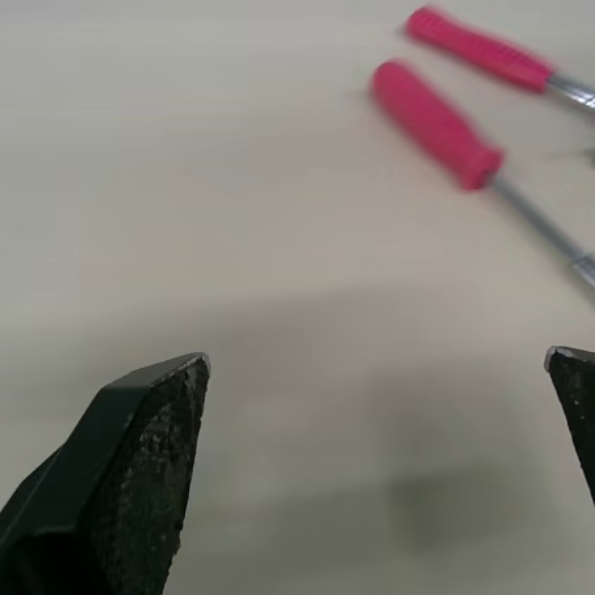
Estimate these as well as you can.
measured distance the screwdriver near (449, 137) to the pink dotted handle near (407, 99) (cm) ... 3
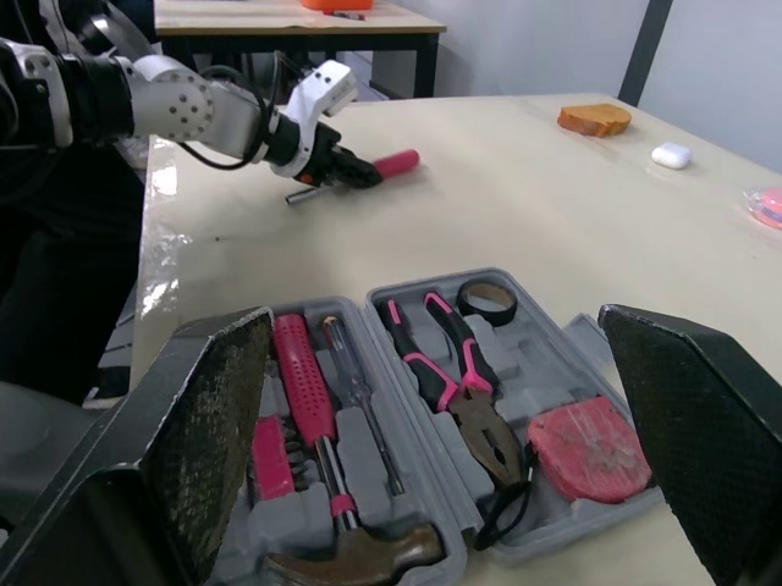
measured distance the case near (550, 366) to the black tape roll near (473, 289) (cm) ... 8
